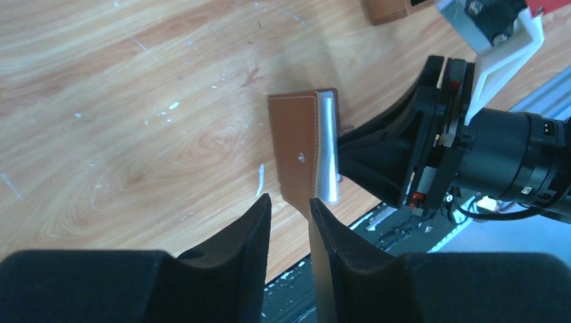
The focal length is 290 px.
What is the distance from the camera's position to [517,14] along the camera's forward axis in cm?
12.9

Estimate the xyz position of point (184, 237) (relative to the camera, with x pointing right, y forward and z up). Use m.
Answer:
(-0.101, 0.276, -0.070)

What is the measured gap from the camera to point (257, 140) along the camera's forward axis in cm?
28.4

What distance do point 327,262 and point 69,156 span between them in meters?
0.24

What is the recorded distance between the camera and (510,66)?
143mm

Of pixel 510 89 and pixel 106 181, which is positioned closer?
pixel 106 181

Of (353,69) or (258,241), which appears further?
(353,69)

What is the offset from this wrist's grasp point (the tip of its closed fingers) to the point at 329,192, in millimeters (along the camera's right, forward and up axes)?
(33, 91, -5)

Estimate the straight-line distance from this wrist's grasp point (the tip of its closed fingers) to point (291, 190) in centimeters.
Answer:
13.2

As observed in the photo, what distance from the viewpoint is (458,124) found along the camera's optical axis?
15.9 centimetres

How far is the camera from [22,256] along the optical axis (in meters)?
0.03

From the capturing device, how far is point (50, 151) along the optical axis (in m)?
0.22

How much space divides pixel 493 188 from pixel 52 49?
31.7cm

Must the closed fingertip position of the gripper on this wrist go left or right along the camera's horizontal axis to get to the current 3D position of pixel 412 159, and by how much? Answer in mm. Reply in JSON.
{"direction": "right", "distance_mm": 81}

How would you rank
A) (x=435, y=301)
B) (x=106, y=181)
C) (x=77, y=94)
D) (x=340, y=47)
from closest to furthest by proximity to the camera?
(x=435, y=301), (x=77, y=94), (x=106, y=181), (x=340, y=47)

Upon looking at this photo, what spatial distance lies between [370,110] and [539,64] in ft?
1.03

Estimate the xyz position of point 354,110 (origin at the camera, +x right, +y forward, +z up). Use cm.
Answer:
(7.0, 32.1, 6.0)

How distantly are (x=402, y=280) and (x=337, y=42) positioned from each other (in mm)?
298

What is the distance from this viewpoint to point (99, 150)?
0.764 ft

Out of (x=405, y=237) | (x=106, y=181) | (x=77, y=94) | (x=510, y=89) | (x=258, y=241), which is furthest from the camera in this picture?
(x=510, y=89)

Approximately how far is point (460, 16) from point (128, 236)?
28.8 cm

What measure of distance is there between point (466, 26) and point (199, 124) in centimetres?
20.8

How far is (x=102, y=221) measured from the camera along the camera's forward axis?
24.5 centimetres

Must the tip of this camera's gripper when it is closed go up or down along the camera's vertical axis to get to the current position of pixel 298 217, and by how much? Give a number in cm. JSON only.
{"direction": "down", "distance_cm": 4.0}

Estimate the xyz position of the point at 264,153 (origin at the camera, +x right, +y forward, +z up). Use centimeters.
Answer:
(-2.6, 29.0, 1.1)

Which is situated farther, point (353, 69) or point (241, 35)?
point (353, 69)

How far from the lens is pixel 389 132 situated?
197 millimetres
